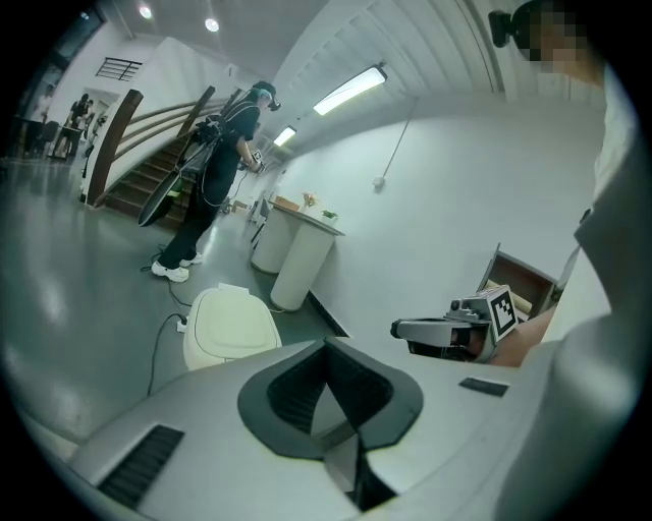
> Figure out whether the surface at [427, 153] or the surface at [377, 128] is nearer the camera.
The surface at [427, 153].
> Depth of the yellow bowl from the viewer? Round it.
Yellow bowl not found.
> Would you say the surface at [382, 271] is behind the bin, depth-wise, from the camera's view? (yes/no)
Yes.
